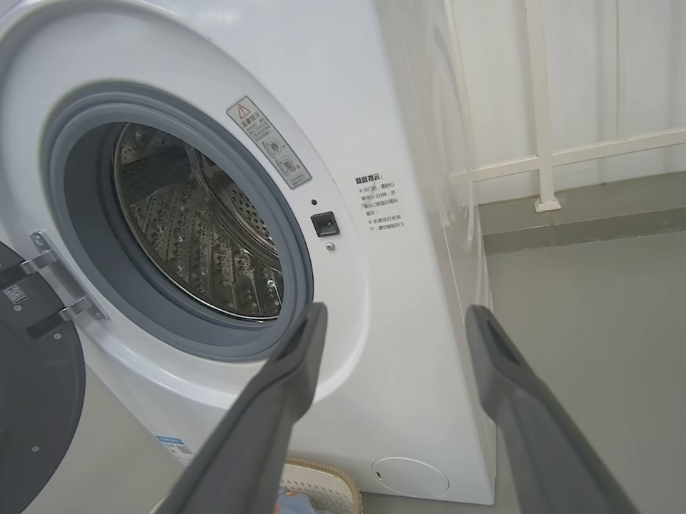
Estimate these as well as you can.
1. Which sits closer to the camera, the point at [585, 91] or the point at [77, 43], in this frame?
point at [77, 43]
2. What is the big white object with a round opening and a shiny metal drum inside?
A washing machine
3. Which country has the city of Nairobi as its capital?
Kenya
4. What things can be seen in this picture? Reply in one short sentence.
There is a front-loading washer with its door open, a basket, a white railing, a grey floor and two grey gripper fingers.
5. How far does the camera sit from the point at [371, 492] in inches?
20.3
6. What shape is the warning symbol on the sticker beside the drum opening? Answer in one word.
Triangle
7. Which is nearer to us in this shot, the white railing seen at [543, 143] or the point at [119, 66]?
point at [119, 66]
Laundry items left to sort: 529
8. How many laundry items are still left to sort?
529 items
